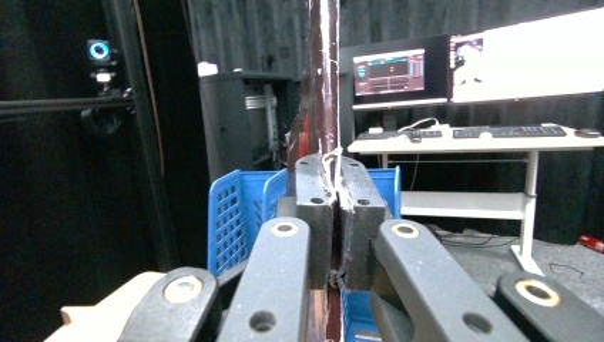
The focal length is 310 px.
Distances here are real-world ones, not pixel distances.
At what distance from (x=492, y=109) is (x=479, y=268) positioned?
2.966 ft

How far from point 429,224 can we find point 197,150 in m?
1.61

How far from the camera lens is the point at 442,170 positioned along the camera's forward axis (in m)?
1.90

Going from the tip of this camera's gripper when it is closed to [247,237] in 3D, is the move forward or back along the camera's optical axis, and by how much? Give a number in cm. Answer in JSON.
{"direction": "forward", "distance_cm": 40.6}

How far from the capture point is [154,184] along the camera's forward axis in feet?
5.00

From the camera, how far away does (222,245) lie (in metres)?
0.45

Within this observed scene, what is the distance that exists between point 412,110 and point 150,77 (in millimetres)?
1469

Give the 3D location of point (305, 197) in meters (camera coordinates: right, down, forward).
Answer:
(0.001, 0.007, 0.084)

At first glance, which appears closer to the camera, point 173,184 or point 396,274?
point 396,274

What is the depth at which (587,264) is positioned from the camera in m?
1.65

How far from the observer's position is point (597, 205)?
1.75m

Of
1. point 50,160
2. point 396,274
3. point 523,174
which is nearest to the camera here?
point 396,274

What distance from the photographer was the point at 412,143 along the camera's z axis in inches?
59.08

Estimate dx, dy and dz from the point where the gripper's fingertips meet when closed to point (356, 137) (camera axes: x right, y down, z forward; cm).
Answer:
(34.3, -22.3, 182.3)

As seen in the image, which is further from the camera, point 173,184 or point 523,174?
point 523,174

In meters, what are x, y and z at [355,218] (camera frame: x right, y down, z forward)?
(0.014, 0.012, 0.081)

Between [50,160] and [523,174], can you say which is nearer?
[50,160]

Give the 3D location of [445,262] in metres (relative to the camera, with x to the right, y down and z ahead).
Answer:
(0.029, 0.019, 0.063)

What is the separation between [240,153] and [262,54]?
3.029 feet

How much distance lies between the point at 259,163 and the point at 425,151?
105.2 cm

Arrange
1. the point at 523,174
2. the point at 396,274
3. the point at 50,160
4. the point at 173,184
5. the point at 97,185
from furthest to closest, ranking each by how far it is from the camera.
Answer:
the point at 523,174, the point at 173,184, the point at 97,185, the point at 50,160, the point at 396,274

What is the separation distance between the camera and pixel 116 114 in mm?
1392

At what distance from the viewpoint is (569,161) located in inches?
68.03

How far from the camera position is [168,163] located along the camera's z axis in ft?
5.11

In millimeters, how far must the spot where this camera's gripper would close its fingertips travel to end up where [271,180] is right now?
316

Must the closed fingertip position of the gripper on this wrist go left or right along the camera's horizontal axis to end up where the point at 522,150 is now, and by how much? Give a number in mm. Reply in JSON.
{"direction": "right", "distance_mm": 887}

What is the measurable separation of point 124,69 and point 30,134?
0.46 m
